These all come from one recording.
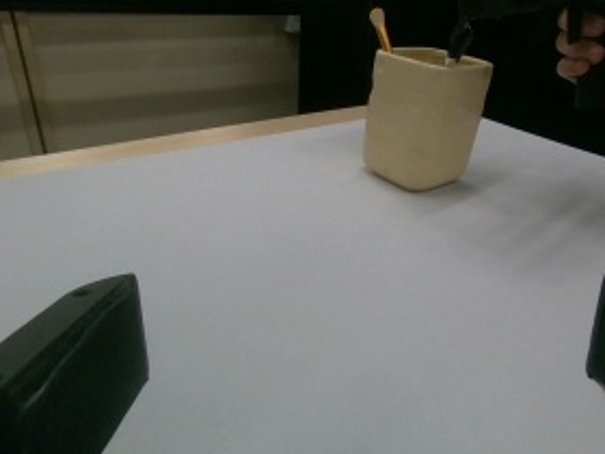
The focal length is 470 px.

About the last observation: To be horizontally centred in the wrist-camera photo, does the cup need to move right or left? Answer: left
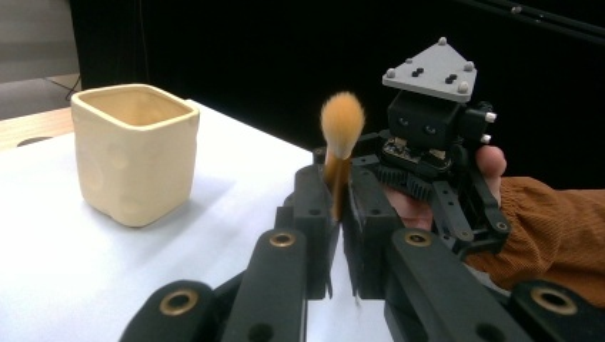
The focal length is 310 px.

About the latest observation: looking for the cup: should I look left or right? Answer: left
